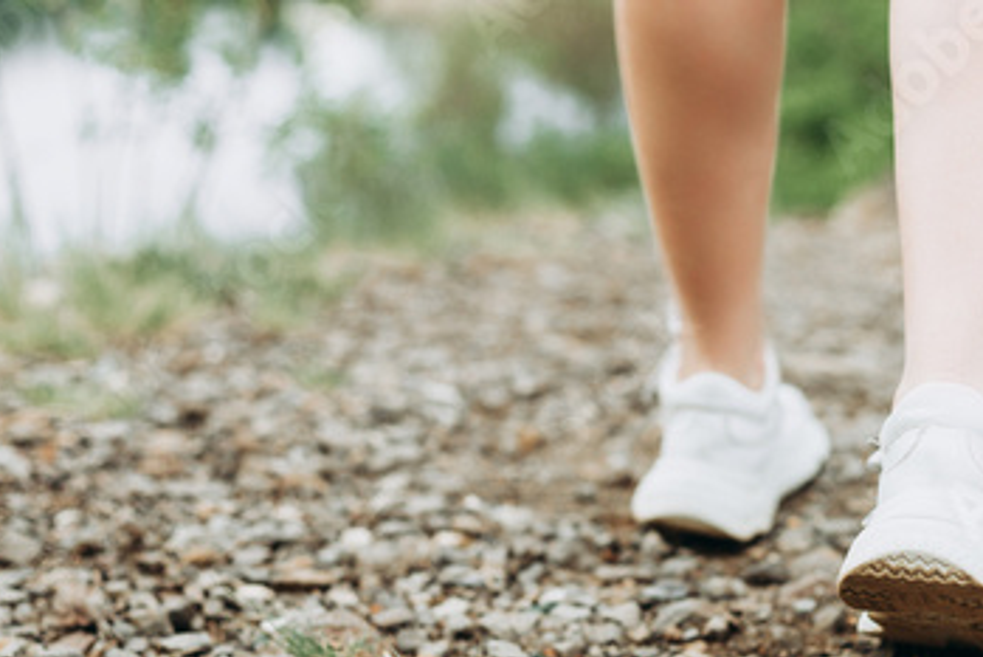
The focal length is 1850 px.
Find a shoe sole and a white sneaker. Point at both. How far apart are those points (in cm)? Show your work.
Shoe sole: at (933, 604), depth ≈ 86.8 cm
White sneaker: at (956, 528), depth ≈ 84.1 cm
Gap in the image plane ≈ 3.7 cm
Depth gap = 86.8 - 84.1 = 2.7 cm
Straight-line distance = √(gap in the image plane² + depth gap²) = √(3.7² + 2.7²) = 4.6 cm
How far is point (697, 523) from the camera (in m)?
1.135
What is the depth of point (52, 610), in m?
1.053
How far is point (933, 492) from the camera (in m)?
0.855
